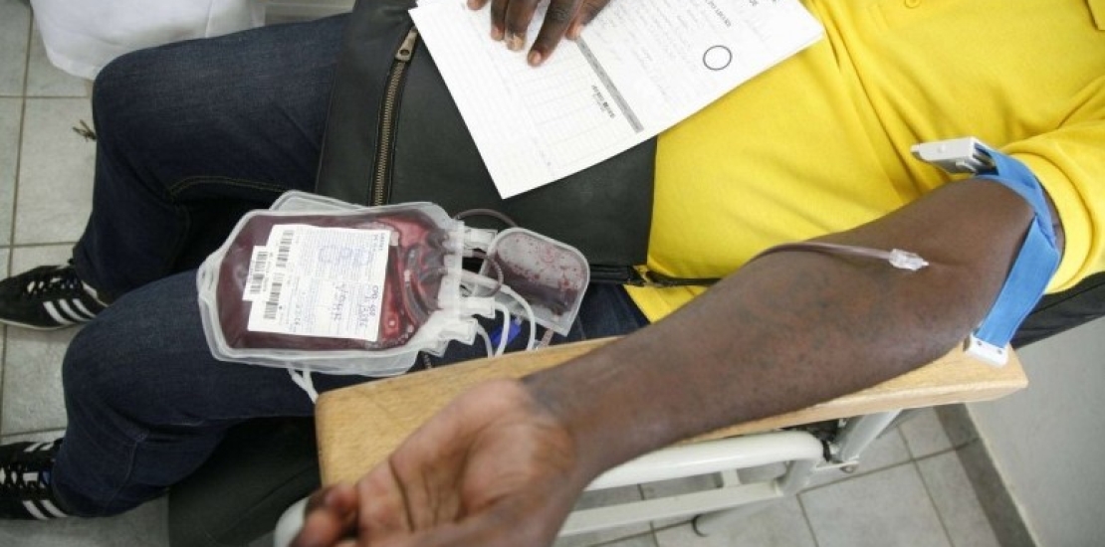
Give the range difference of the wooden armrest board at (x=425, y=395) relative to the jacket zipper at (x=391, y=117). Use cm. -14.9 cm
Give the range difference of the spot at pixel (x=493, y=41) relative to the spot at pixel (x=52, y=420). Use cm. -27.6 cm
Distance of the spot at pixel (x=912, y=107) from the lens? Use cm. 65.1 cm
